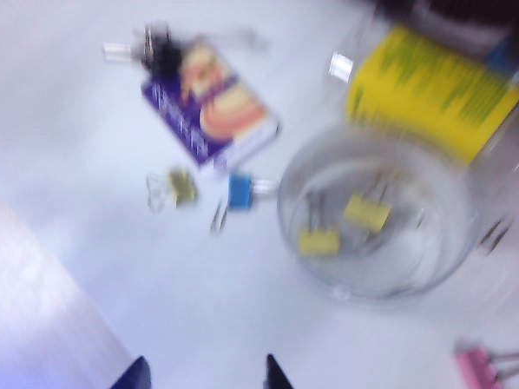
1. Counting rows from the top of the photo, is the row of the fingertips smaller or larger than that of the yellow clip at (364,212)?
larger
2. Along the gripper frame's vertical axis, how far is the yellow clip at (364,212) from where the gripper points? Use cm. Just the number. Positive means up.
-5
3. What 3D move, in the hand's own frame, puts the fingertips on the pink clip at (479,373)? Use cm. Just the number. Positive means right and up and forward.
(+13, -11, +8)
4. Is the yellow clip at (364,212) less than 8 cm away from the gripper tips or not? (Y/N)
N
